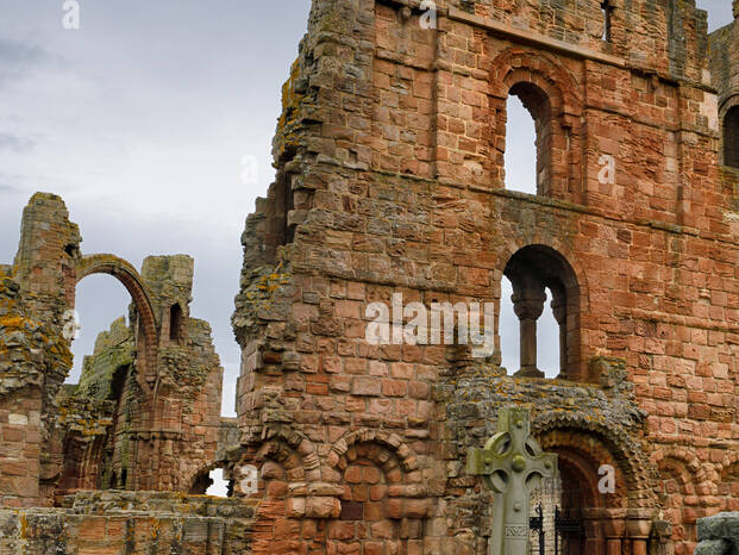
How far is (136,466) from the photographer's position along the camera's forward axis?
23.9 meters

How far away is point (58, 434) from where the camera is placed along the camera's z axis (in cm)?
2138

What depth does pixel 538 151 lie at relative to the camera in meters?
18.5

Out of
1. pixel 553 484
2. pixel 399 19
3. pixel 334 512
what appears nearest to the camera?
pixel 334 512

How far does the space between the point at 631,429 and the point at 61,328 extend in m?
11.8

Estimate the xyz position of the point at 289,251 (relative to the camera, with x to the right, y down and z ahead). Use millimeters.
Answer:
(-1193, -367, 15077)

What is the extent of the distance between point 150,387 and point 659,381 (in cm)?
1238

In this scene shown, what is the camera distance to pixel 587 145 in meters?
18.0

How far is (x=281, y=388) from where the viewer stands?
572 inches

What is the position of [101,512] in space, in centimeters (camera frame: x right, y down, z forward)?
(-338, 298, 1238)

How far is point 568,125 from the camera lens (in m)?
18.1

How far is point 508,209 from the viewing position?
1691 centimetres

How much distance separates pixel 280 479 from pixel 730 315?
9.74 meters

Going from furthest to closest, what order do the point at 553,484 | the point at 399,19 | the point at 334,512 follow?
the point at 553,484
the point at 399,19
the point at 334,512

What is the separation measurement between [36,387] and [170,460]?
8.53 metres

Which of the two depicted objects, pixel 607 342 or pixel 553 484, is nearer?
pixel 607 342

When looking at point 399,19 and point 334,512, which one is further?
point 399,19

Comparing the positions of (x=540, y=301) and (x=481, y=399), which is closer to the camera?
(x=481, y=399)

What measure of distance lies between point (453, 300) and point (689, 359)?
16.9 ft

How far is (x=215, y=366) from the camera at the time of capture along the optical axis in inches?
1096

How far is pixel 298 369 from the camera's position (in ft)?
47.9

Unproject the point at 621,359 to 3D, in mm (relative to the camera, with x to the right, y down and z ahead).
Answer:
(4320, 1390, 16508)

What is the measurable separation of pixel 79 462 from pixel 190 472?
14.9ft
